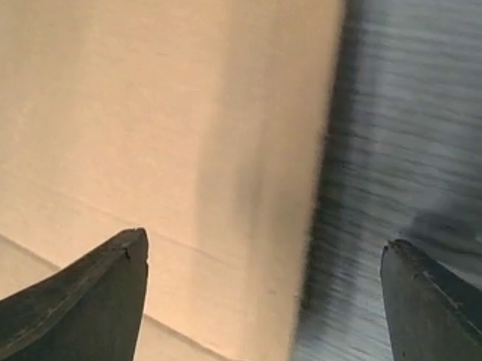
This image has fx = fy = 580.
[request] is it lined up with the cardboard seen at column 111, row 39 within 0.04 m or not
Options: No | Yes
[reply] No
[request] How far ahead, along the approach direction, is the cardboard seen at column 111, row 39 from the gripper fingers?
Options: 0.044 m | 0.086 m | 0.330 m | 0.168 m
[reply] 0.086 m
